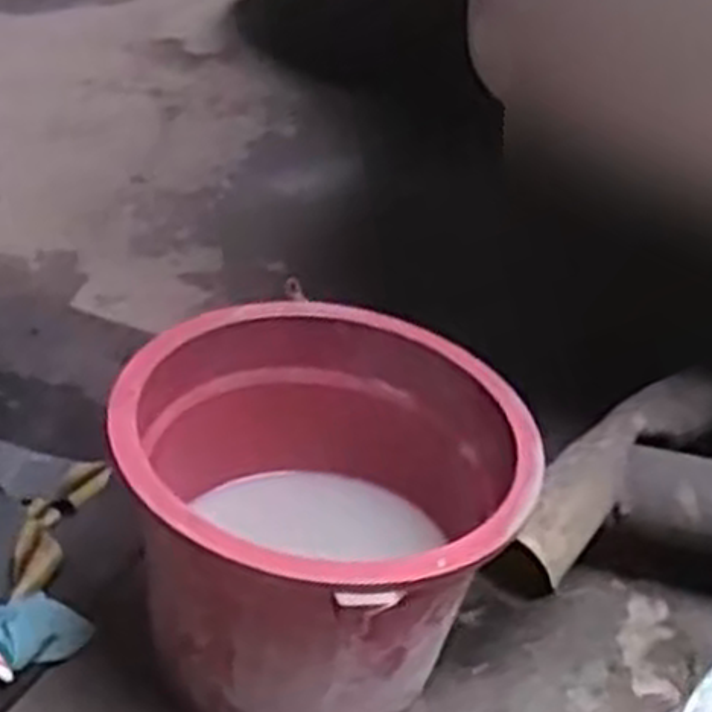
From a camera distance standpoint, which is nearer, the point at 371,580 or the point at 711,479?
the point at 371,580

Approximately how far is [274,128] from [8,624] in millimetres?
1014

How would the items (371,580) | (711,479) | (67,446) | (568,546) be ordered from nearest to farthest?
1. (371,580)
2. (568,546)
3. (711,479)
4. (67,446)

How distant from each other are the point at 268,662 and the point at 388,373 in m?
0.242

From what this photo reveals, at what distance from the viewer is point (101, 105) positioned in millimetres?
1845

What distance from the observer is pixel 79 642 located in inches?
34.78

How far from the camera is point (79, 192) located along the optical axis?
5.162 feet

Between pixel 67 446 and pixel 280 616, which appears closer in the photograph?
pixel 280 616

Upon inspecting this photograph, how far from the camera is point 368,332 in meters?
0.879

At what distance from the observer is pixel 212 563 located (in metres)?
0.684

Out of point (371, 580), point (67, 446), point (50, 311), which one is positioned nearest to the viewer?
point (371, 580)

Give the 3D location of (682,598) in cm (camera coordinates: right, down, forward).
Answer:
(27.5, 20.5, 101.0)

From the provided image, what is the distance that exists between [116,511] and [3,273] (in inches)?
19.50

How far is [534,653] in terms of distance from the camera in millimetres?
943

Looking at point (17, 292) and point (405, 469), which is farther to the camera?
point (17, 292)

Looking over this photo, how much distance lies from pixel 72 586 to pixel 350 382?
0.275 m

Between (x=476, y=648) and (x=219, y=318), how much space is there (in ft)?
1.090

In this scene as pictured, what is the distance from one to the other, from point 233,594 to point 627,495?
1.299ft

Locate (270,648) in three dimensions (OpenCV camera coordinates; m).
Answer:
(-0.052, 0.178, 0.719)

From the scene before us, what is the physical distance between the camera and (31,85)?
1843mm

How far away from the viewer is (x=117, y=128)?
182.0 centimetres

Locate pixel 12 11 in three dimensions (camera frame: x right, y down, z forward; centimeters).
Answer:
(-60.5, -60.5, 216.4)

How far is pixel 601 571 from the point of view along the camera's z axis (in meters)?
1.033
